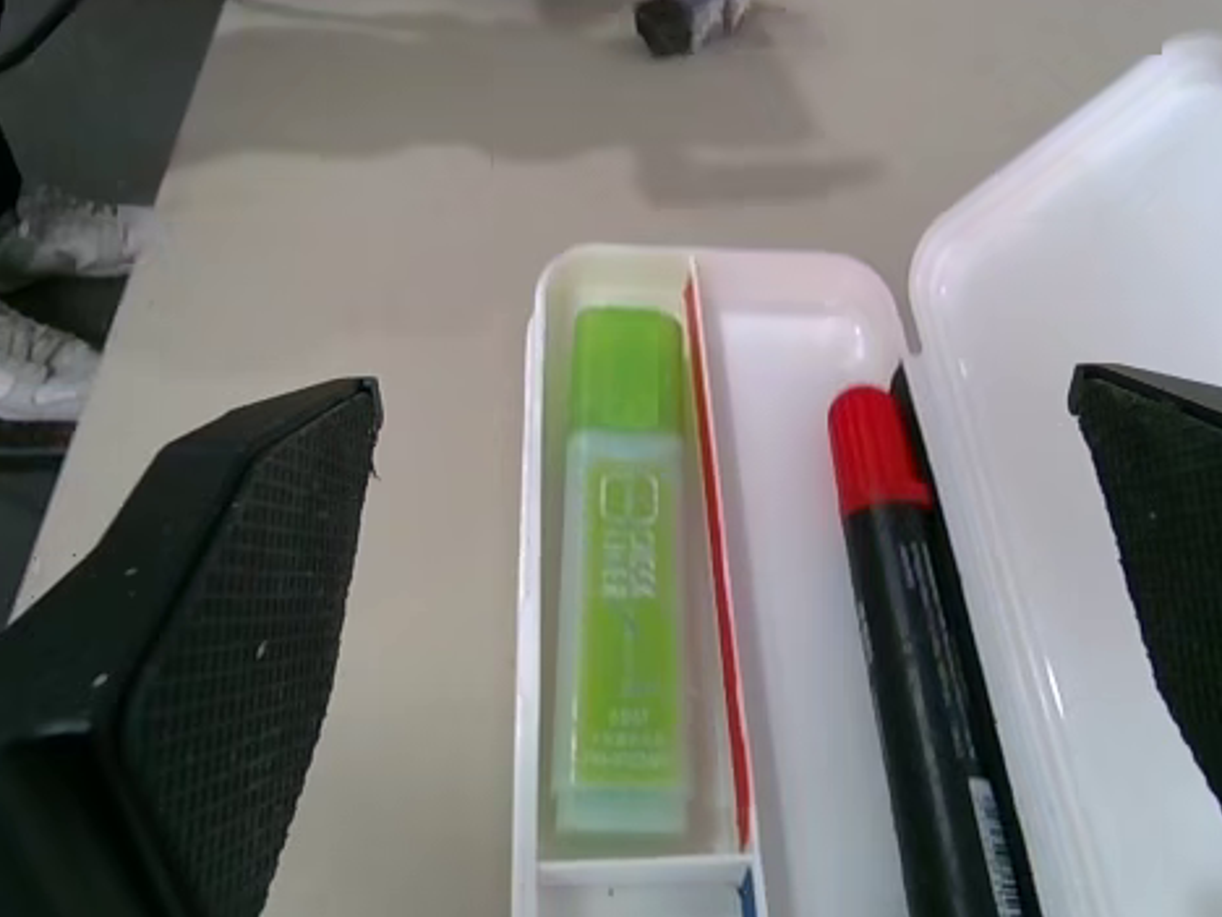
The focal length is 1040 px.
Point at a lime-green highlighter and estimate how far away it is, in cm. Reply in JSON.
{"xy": [622, 719], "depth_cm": 18.2}
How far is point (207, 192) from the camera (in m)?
0.270
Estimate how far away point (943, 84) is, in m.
0.331
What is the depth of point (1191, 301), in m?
0.197
